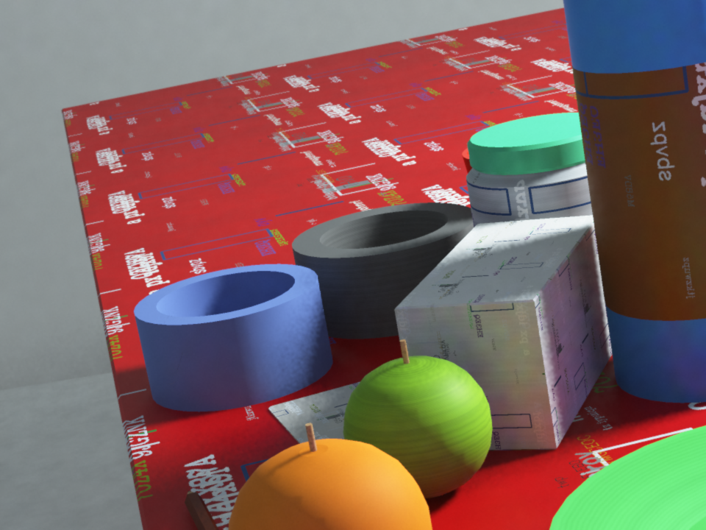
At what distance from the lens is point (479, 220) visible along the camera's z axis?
2.919ft

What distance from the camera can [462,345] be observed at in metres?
0.746

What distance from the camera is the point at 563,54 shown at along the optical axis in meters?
1.753

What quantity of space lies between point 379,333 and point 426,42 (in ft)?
3.621

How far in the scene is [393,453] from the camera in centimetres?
69.2

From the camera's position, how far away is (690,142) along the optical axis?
73.7 cm

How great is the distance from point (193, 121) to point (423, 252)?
85.2 cm

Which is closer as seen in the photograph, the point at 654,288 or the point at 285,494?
the point at 285,494

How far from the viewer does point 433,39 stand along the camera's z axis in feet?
6.611

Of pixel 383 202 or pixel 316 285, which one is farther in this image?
pixel 383 202

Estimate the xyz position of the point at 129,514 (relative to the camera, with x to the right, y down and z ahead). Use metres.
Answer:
(-0.370, 0.414, 2.795)

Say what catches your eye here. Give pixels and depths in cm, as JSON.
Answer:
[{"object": "box", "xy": [518, 323], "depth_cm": 73.4}]

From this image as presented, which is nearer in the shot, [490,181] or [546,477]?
[546,477]

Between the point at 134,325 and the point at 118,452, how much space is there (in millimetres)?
2082

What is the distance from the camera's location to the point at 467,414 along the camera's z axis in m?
0.697

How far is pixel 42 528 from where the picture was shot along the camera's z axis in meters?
2.805

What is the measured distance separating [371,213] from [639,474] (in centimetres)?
38.6

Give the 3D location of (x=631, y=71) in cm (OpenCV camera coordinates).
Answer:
(12.1, -8.5, 73.5)
